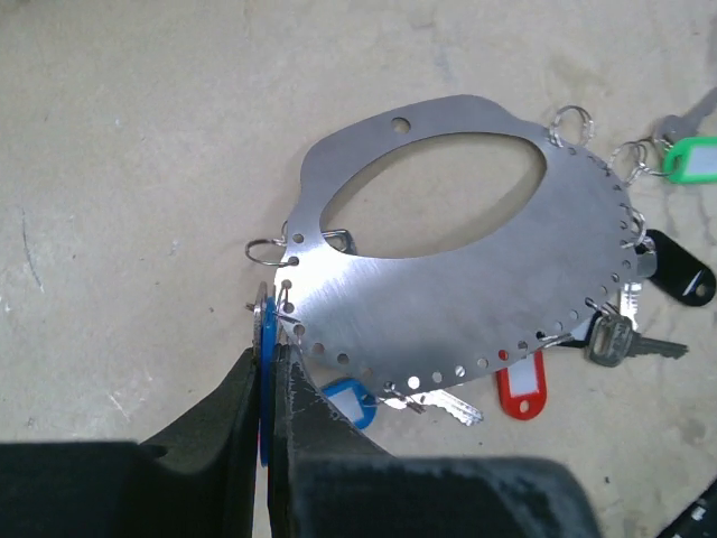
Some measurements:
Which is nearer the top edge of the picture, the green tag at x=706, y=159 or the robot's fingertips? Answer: The green tag at x=706, y=159 is nearer the top of the picture than the robot's fingertips.
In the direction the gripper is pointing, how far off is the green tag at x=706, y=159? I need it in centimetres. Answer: Projected onto the approach axis, the distance from the fingertips to the green tag at x=706, y=159 comes to 11.5 cm.
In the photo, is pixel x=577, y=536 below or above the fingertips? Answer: Pixel x=577, y=536 appears below the fingertips in the photo.
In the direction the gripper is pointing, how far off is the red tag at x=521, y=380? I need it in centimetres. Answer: Projected onto the approach axis, the distance from the fingertips to the red tag at x=521, y=380 comes to 2.5 cm.
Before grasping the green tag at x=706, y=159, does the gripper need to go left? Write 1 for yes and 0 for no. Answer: 0
